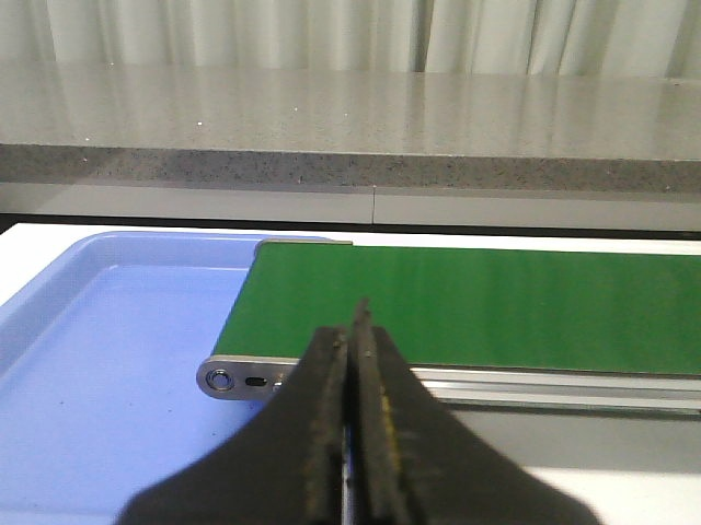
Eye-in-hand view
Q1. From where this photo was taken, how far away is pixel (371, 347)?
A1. Its depth is about 0.104 m.

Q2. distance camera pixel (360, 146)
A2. Maybe 0.615 m.

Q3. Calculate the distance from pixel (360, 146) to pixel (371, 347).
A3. They're about 0.526 m apart.

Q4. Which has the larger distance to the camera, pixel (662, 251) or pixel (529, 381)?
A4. Pixel (662, 251), it's more distant.

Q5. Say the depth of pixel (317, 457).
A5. I'd estimate 0.069 m.

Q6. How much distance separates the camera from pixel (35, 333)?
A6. Maybe 0.422 m.

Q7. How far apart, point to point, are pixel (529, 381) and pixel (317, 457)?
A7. It comes to 0.258 m.

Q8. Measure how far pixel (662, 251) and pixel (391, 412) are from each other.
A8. The distance is about 0.596 m.

